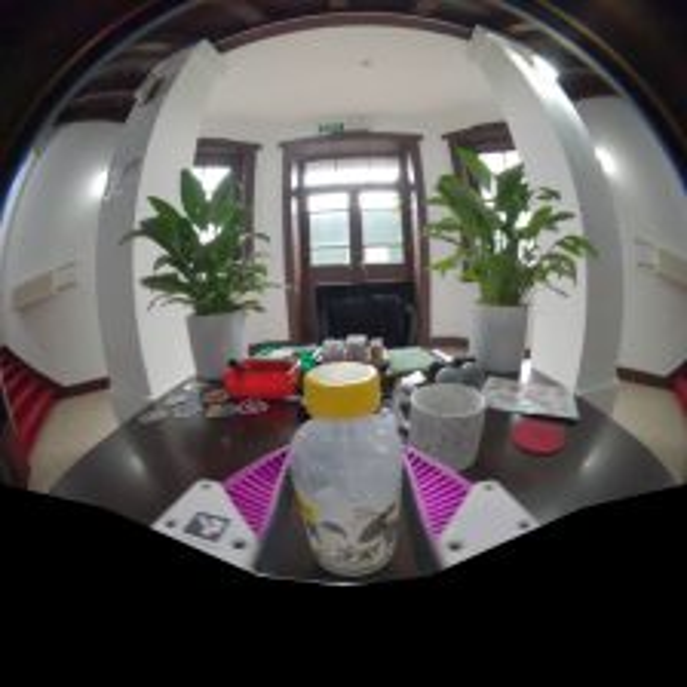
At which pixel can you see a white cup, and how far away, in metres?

<449, 421>, 0.25 m

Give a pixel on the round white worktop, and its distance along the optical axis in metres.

This image doesn't seem to have a round white worktop in it.

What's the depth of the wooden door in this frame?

3.38 m

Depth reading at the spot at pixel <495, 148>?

2.31 m

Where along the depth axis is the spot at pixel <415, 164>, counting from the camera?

2.81 m

